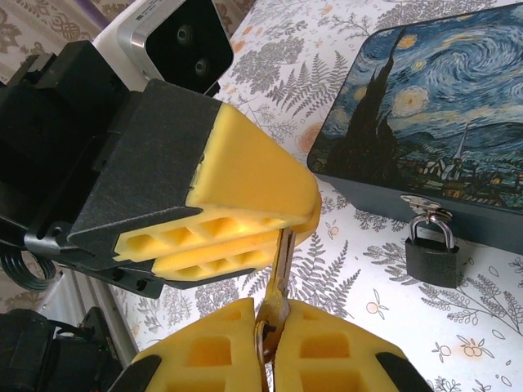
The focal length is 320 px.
* **the small dark padlock lateral offset from the fingertips (cm):** right: 10.5
* **the small dark padlock forward offset from the fingertips along the tool axis (cm):** 9.4
